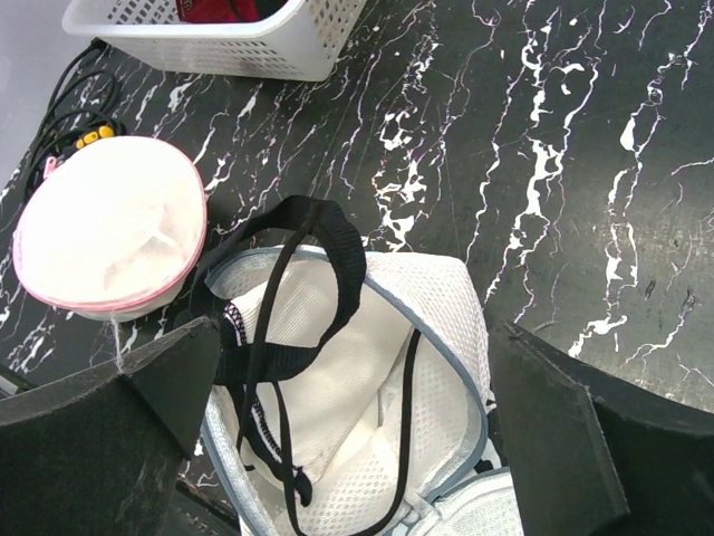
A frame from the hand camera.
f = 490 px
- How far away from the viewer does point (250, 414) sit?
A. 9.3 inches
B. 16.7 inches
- A
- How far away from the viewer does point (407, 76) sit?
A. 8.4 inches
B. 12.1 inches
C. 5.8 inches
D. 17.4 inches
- D
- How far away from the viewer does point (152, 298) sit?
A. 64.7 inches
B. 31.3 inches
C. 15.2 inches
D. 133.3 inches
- C
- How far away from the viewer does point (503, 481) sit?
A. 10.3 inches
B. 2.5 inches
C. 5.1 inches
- A
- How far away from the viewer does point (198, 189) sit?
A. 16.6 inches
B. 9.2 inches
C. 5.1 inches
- A
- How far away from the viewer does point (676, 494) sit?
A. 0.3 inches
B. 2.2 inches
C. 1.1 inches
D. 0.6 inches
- B
